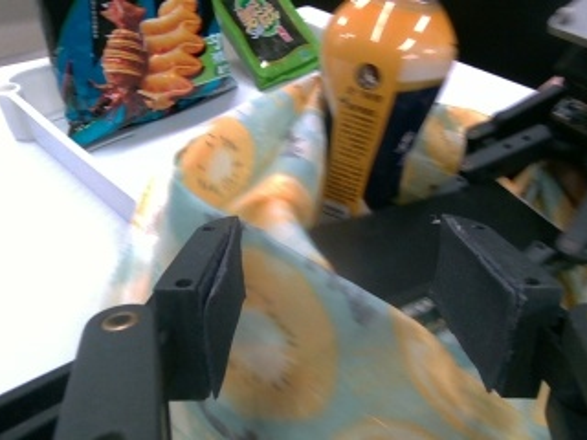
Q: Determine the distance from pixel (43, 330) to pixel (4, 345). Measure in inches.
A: 0.6
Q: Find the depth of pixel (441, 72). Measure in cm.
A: 16.7
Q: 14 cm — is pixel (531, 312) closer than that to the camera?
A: yes
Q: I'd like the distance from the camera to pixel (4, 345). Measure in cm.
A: 17.7
